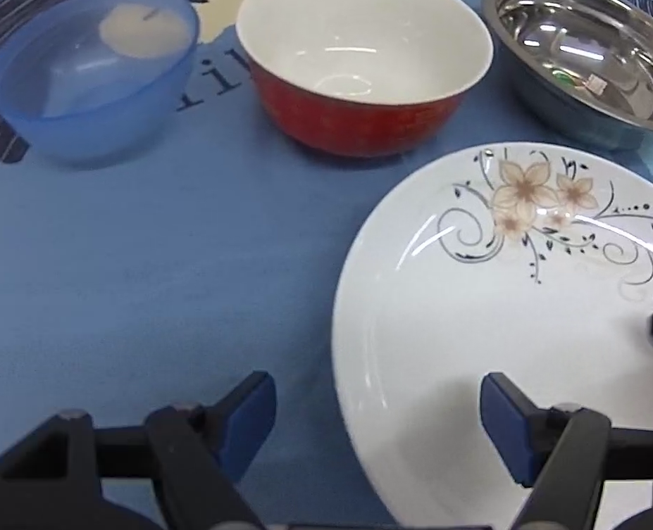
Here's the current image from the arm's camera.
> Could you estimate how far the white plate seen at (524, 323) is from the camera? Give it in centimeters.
About 19.0 cm.
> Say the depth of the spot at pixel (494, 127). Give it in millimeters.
I'd estimate 254 mm.
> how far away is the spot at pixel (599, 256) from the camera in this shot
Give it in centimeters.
The spot at pixel (599, 256) sits about 20.4 cm away.
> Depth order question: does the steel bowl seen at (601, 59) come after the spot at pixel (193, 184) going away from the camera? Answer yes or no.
yes
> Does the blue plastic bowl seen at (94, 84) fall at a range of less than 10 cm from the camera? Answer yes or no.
no
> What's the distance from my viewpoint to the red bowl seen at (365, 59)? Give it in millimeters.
Estimated at 248 mm.
